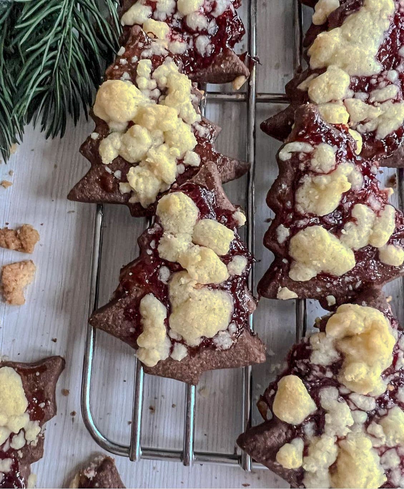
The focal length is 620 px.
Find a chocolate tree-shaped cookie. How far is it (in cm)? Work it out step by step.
Location: (188, 288)
Endpoints: (176, 378), (205, 164)
Apparent span = √((205 - 176)² + (378 - 164)²) = 216 px
Real span ≈ 7.4 cm
Distance = focal length · real span / apparent span = 620 · 7.4 / 216 = 21.2 cm
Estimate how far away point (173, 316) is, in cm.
21.1
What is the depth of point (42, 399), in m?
0.229
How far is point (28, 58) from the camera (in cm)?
22.4
